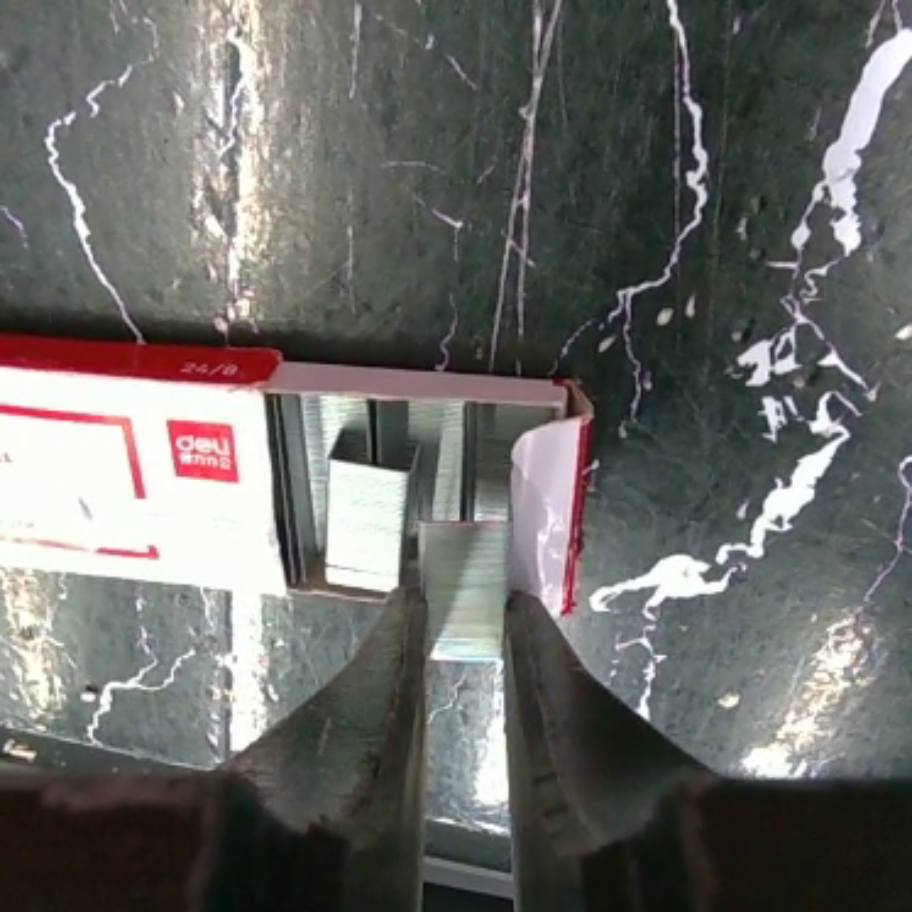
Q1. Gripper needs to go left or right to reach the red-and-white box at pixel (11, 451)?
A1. Left

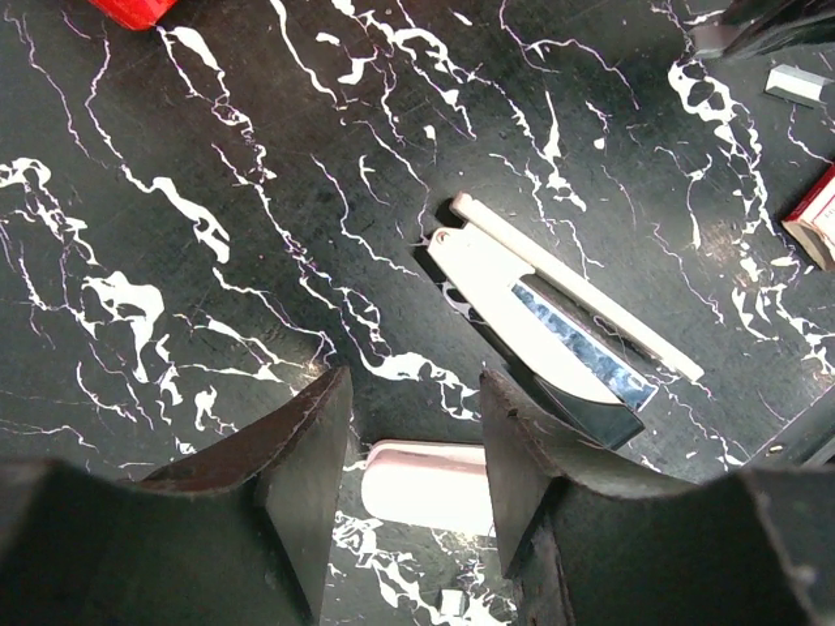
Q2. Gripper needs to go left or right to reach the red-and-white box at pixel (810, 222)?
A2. Right

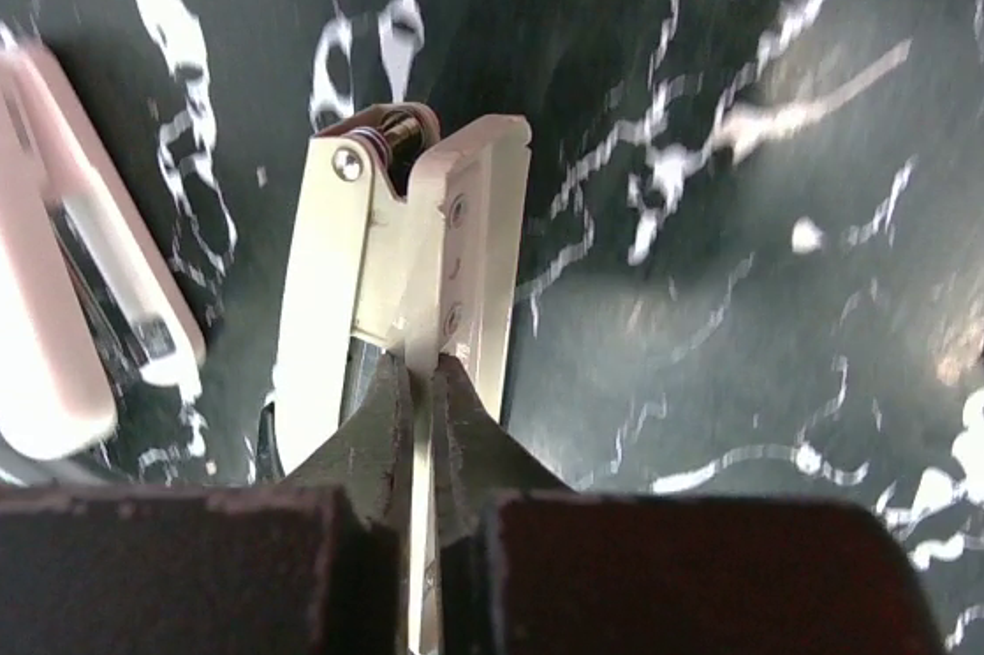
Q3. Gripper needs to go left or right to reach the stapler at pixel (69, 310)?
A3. Left

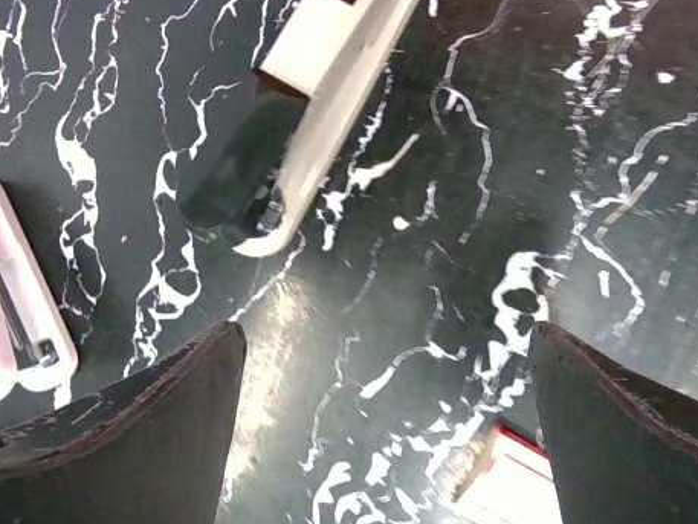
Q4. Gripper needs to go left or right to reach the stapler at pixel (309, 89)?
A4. Left

